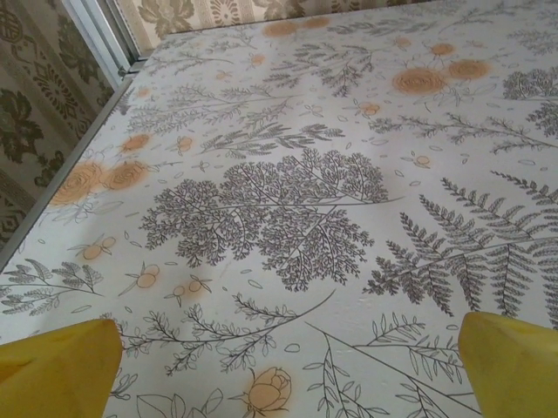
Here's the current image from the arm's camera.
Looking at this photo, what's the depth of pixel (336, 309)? 16 centimetres from the camera.
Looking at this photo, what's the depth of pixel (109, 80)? 44 centimetres from the camera.
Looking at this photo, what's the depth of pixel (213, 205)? 22 centimetres from the camera.
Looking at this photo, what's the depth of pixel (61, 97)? 37 centimetres from the camera.
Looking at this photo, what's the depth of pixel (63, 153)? 36 centimetres from the camera.
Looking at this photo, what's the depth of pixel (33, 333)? 18 centimetres from the camera.
